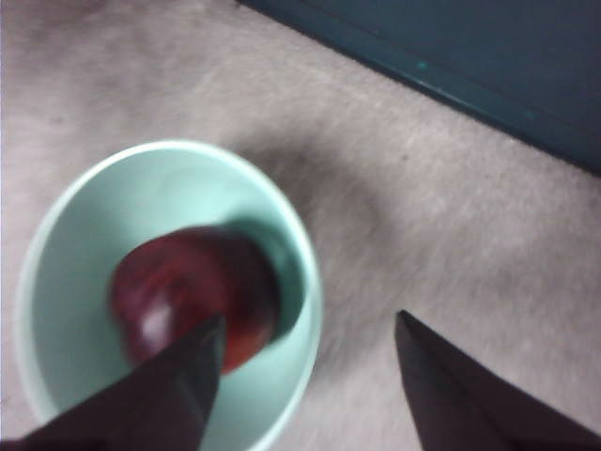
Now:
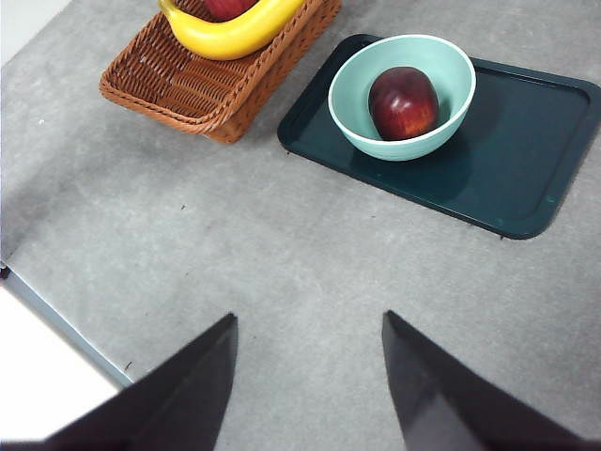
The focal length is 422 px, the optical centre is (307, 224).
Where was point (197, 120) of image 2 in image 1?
out of view
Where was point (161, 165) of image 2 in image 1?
[12, 36]
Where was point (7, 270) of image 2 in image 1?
out of view
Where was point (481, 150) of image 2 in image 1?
out of view
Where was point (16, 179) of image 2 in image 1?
out of view
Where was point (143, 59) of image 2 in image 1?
out of view
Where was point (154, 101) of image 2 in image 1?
out of view
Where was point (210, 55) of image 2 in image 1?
out of view
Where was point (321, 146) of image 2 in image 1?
out of view
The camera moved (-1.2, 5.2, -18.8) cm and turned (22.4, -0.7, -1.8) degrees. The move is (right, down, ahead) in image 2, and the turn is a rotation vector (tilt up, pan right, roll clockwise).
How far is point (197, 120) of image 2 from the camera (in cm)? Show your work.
Match in image 1: out of view, so can't triangulate
Depth by eye: about 39.7 cm
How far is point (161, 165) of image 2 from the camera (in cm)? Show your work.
Match in image 1: (12, 36)
Lens distortion: small
With the camera's turn undone = (12, 36) rotated by (-22.4, 0.7, 1.8) degrees = (48, 205)
Shift in x = 48 - 161 = -113 px
Pixels from centre = 48 - 307 = -259 px
Depth = (focal length * move right - pixels from centre * move ahead) / shift = (422 * (-1.2) - (-259) * (-18.8)) / (-113) = (-506.4 - 4869.2) / (-113) = -5375.6 / (-113) = 47.6 cm
